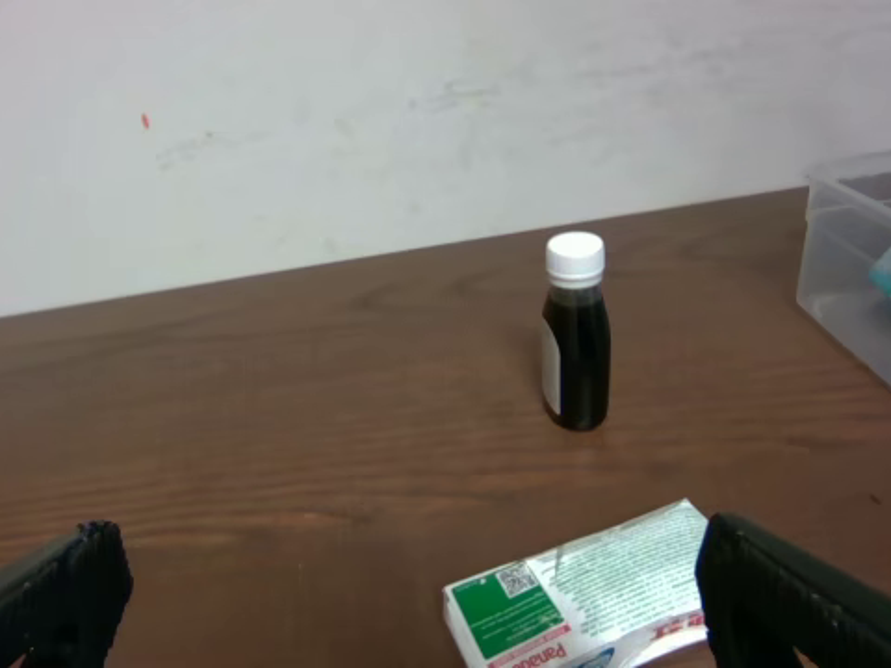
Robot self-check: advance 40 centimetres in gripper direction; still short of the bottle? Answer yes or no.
No.
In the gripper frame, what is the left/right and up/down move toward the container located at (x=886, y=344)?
28.7 centimetres right, then 8.6 centimetres down.
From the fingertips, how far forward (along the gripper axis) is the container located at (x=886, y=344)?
About 24.2 centimetres.
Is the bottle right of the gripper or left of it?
Right.
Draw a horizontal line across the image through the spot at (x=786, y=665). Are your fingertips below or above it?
Above.
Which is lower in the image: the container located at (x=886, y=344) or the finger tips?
The finger tips.
